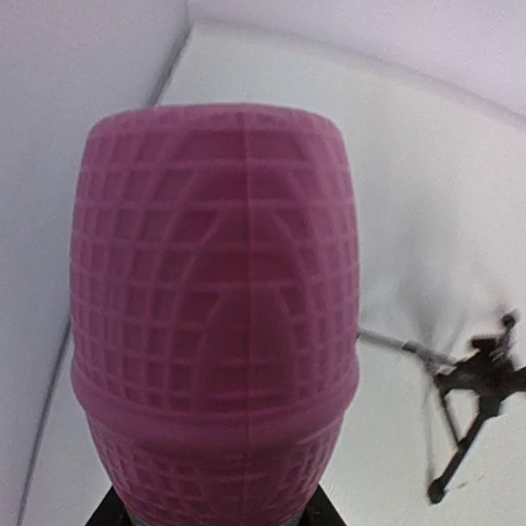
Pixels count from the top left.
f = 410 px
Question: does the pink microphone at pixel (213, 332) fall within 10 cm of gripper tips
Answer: Yes.

